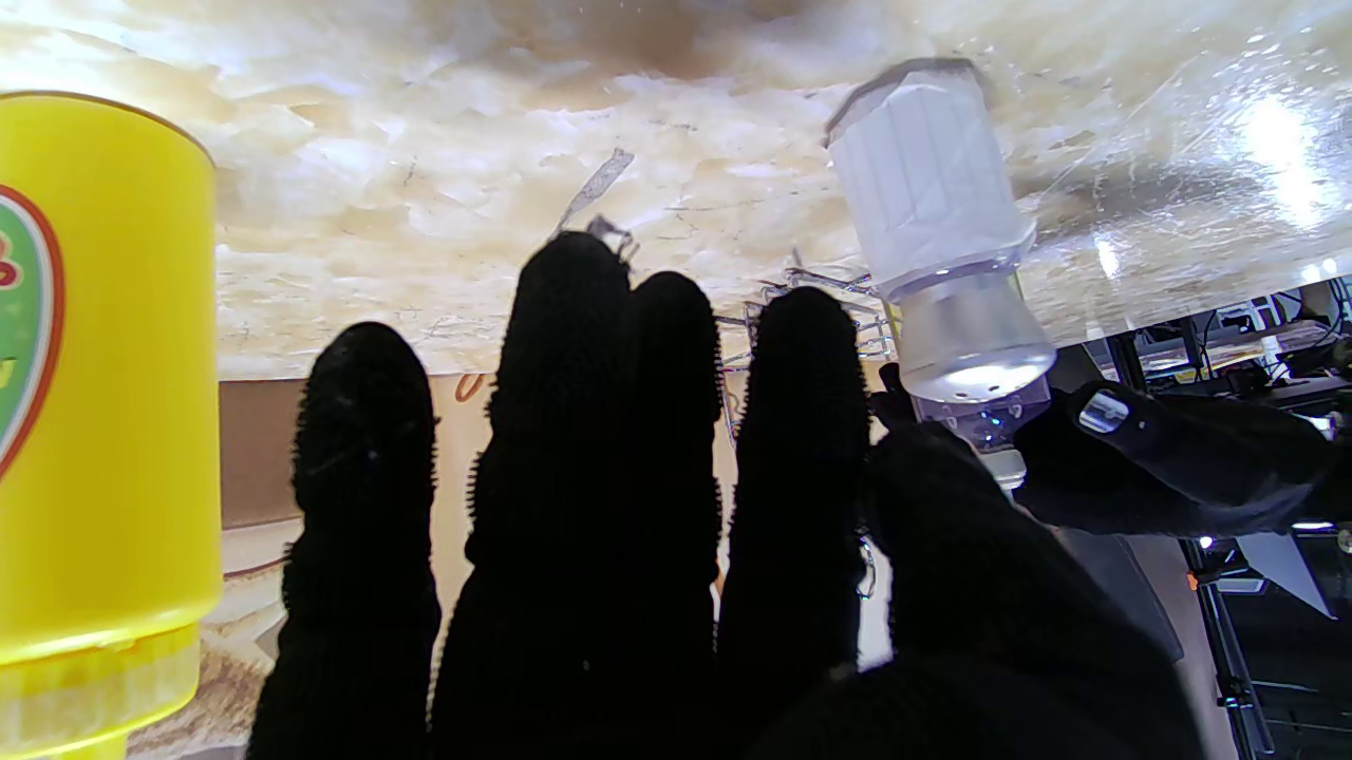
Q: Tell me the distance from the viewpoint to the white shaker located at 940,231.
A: 6.0 inches
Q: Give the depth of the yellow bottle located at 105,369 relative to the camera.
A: 4.6 inches
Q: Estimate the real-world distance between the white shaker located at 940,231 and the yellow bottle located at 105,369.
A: 7.7 inches
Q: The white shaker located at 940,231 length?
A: 3.8 inches
